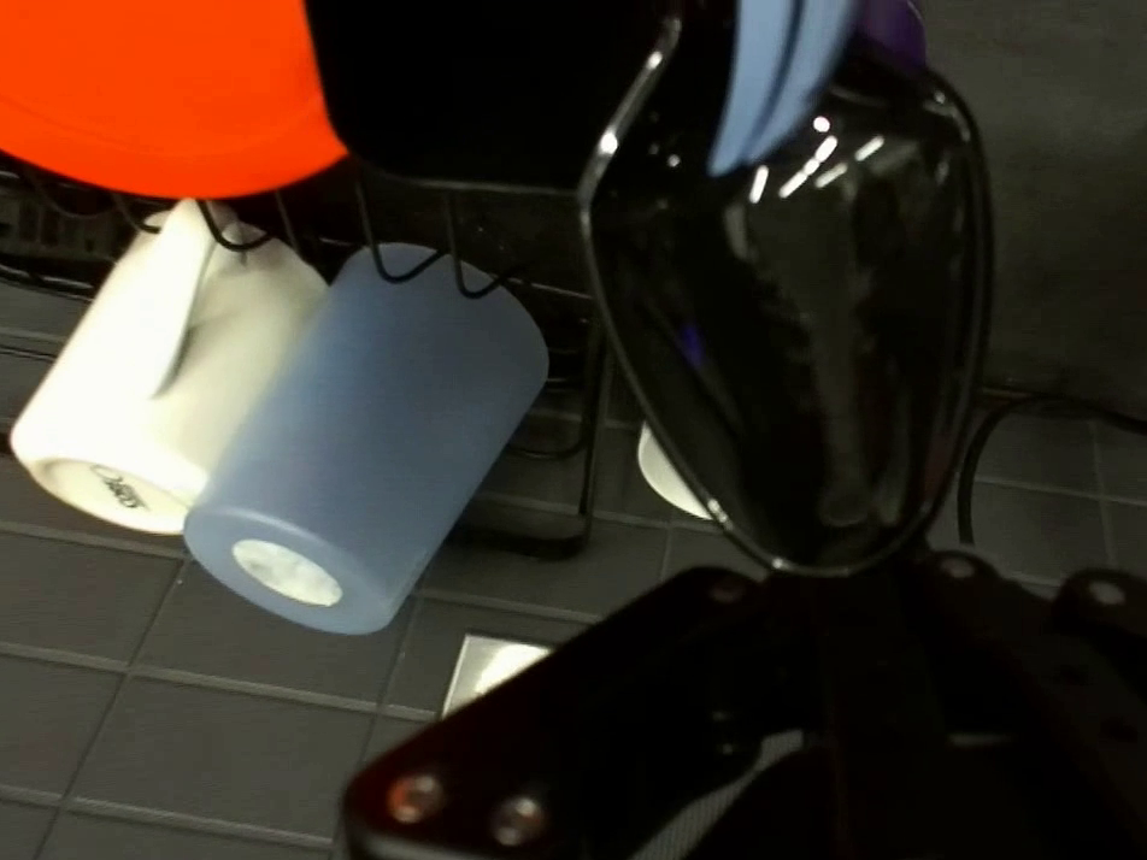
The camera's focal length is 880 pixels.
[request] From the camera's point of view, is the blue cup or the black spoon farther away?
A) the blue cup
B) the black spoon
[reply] A
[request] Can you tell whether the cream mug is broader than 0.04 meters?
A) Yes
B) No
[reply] A
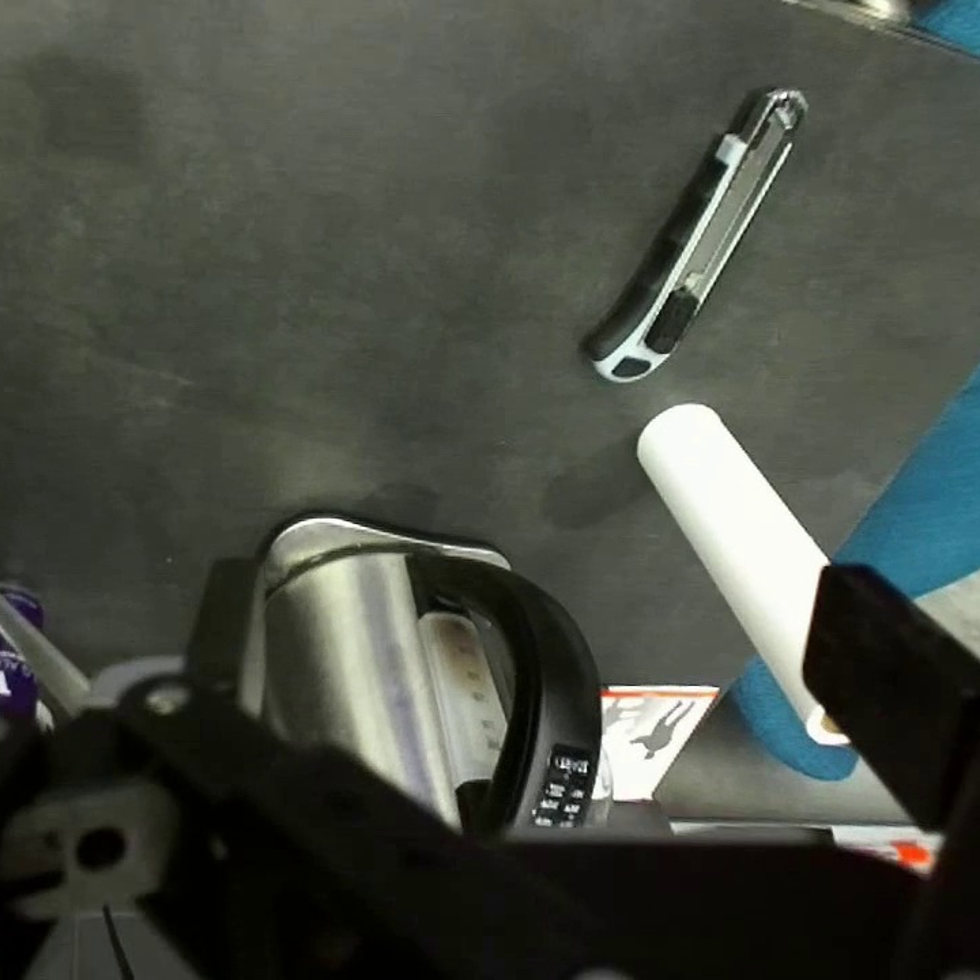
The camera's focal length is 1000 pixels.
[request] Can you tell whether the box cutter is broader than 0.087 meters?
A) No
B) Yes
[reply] A
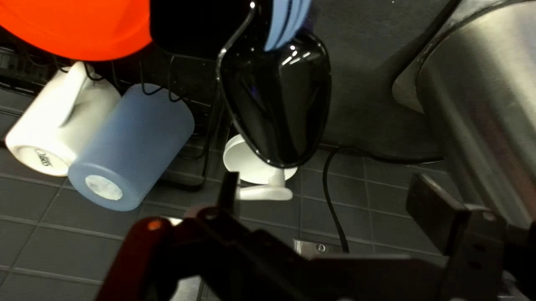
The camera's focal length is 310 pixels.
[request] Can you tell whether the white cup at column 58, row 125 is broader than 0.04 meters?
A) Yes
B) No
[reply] A
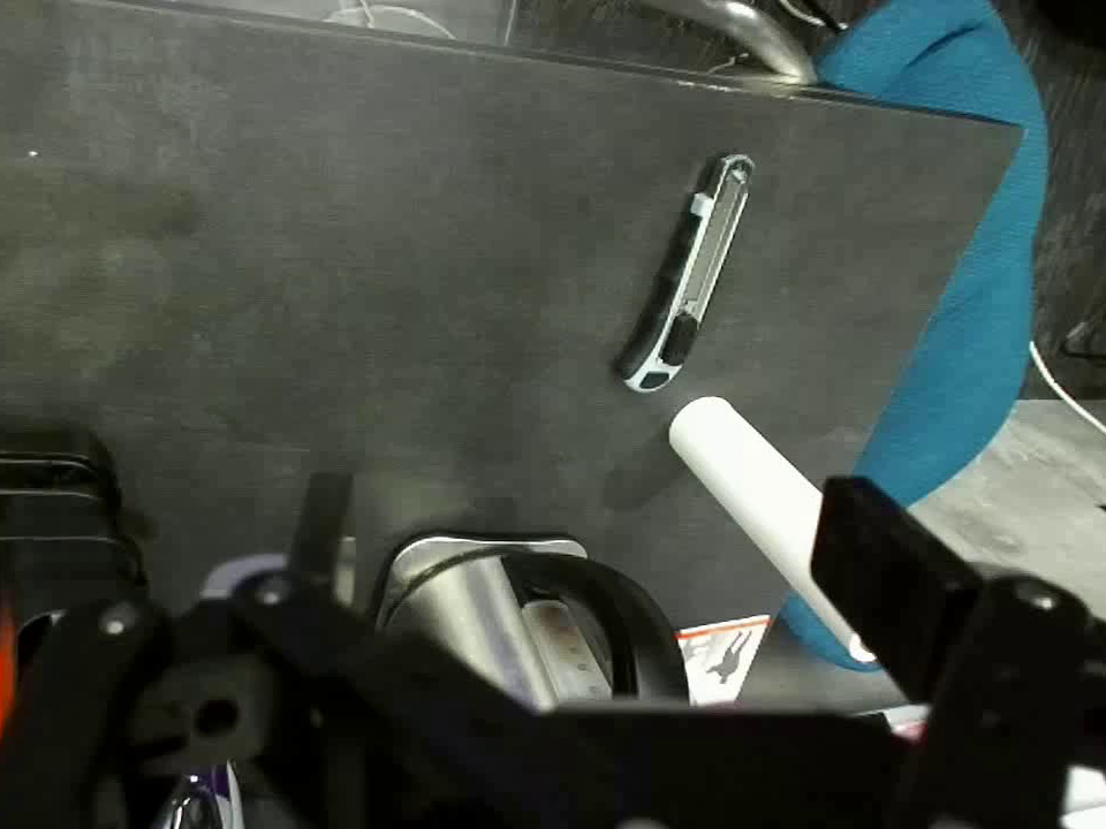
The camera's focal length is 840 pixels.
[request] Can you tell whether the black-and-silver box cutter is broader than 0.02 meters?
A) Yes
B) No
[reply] A
